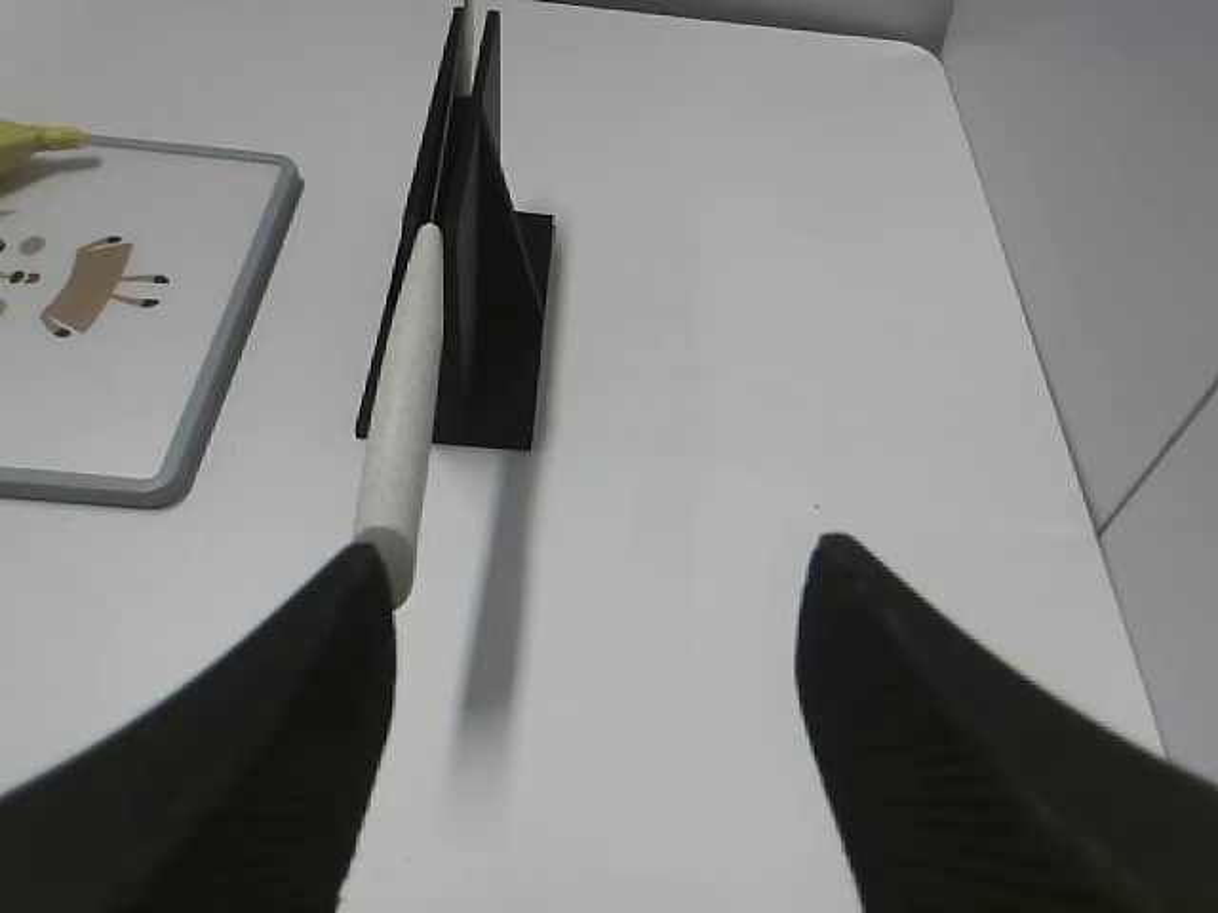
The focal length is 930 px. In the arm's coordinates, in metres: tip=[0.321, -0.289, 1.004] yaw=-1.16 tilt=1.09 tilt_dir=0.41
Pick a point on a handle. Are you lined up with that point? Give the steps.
Handle: at (402, 409)
Where the gripper would land if lowered straight down: below the picture
Error right in the picture ≈ -0.057 m
Error up in the picture ≈ 0.124 m
Picture right, in the arm's axes = (cos(yaw), sin(yaw)) = (cos(-1.16), sin(-1.16)) = (0.399, -0.917)
Picture up, in the arm's axes = (-sin(yaw), cos(yaw)) = (0.917, 0.399)
Move = error right × picture right + error up × picture up = -0.057 × (0.399, -0.917) + 0.124 × (0.917, 0.399) = (0.091, 0.102) m
New position = tip + move = (0.321, -0.289) + (0.091, 0.102) = (0.412, -0.187) m
Length of the move = √(0.091² + 0.102²) = 0.137 m
Lined up (within 0.02 m)? 0.137 ≥ 0.02, so no
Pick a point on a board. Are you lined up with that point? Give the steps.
Board: at (181, 436)
Where the gripper would land if lowered straight down: below the picture
Error right in the picture ≈ -0.174 m
Error up in the picture ≈ 0.189 m
Picture right, in the arm's axes = (cos(yaw), sin(yaw)) = (cos(-1.16), sin(-1.16)) = (0.399, -0.917)
Picture up, in the arm's axes = (-sin(yaw), cos(yaw)) = (0.917, 0.399)
Move = error right × picture right + error up × picture up = -0.174 × (0.399, -0.917) + 0.189 × (0.917, 0.399) = (0.104, 0.235) m
New position = tip + move = (0.321, -0.289) + (0.104, 0.235) = (0.425, -0.054) m
Length of the move = √(0.104² + 0.235²) = 0.257 m
Lined up (within 0.02 m)? 0.257 ≥ 0.02, so no
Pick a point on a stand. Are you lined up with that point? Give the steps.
Stand: at (497, 284)
Where the gripper would land if lowered straight down: below the picture
Error right in the picture ≈ -0.044 m
Error up in the picture ≈ 0.272 m
Picture right, in the arm's axes = (cos(yaw), sin(yaw)) = (cos(-1.16), sin(-1.16)) = (0.399, -0.917)
Picture up, in the arm's axes = (-sin(yaw), cos(yaw)) = (0.917, 0.399)
Move = error right × picture right + error up × picture up = -0.044 × (0.399, -0.917) + 0.272 × (0.917, 0.399) = (0.232, 0.149) m
New position = tip + move = (0.321, -0.289) + (0.232, 0.149) = (0.553, -0.140) m
Length of the move = √(0.232² + 0.149²) = 0.276 m
Lined up (within 0.02 m)? 0.276 ≥ 0.02, so no
